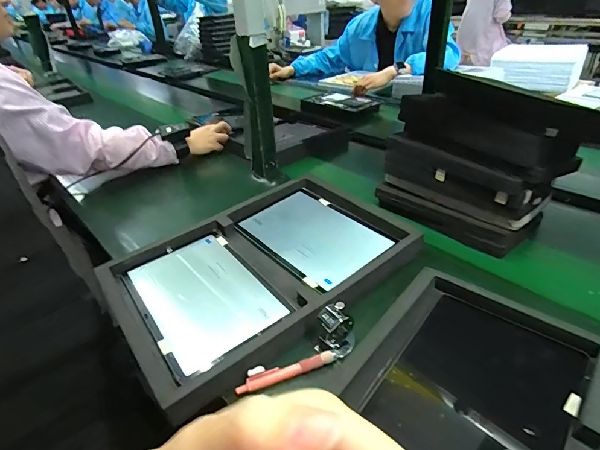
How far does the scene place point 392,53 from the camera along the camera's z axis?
69.77 inches

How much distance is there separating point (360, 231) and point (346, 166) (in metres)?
0.43

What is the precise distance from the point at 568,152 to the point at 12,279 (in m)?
0.88

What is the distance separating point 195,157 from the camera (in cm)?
98.5

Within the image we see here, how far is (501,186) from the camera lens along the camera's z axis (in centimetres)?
55.3

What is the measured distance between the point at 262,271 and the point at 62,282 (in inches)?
13.13

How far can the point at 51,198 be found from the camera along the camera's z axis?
3.293ft

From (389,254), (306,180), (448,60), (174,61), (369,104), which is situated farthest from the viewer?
(174,61)

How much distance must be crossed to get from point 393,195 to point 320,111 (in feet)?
2.26

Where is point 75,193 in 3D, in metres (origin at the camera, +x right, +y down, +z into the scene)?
(-0.556, -0.077, 0.923)

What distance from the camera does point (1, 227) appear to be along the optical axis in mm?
501

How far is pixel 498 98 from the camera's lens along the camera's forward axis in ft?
2.03

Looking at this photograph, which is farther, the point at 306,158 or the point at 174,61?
the point at 174,61

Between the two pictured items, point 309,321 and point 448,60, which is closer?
point 309,321

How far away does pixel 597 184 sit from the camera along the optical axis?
1.01 metres

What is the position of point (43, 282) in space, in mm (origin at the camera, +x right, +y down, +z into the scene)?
(-408, 92, 591)

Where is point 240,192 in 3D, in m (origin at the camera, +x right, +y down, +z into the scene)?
(-0.143, -0.078, 0.896)

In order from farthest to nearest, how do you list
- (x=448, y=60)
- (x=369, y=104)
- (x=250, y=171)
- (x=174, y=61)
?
(x=174, y=61)
(x=448, y=60)
(x=369, y=104)
(x=250, y=171)

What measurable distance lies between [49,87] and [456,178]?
1.99 m

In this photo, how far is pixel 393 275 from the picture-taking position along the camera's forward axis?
0.57m

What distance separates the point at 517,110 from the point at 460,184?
0.492ft

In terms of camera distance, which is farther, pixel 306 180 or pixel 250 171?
pixel 250 171

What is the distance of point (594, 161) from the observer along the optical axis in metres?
1.06
